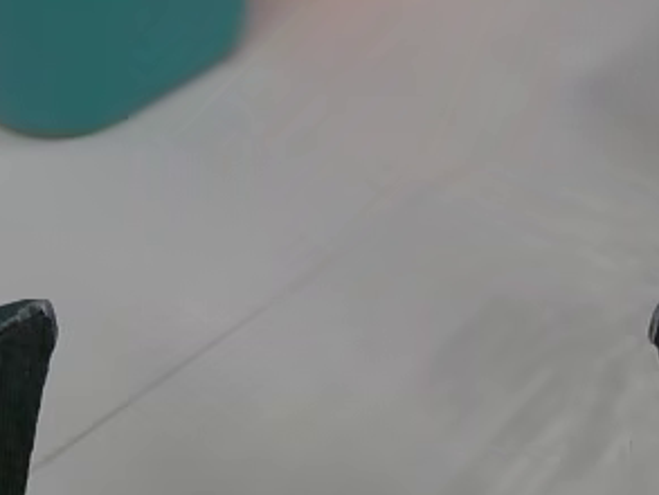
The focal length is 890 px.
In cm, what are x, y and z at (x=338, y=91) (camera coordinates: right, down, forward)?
(0.5, -7.8, 44.7)

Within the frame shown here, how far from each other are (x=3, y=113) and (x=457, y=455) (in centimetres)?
25.2

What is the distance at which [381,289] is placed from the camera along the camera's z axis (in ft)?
1.13

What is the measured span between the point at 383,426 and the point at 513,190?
146 millimetres

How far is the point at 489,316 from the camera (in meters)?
0.34

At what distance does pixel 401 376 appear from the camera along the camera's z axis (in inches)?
12.37

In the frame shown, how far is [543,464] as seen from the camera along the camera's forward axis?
29.1 centimetres

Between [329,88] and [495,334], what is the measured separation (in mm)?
172

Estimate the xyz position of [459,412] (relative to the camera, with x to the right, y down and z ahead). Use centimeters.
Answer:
(4.4, 5.6, 30.4)

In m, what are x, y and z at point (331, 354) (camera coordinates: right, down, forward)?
(0.001, 0.038, 0.319)

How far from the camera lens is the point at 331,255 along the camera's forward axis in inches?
14.08

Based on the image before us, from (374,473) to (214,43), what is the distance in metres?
0.25

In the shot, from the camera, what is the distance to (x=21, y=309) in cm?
9.2

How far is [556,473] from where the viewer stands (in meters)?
0.29

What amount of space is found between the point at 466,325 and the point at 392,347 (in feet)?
0.10

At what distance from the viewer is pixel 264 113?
429 millimetres

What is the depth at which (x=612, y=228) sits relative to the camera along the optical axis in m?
0.38
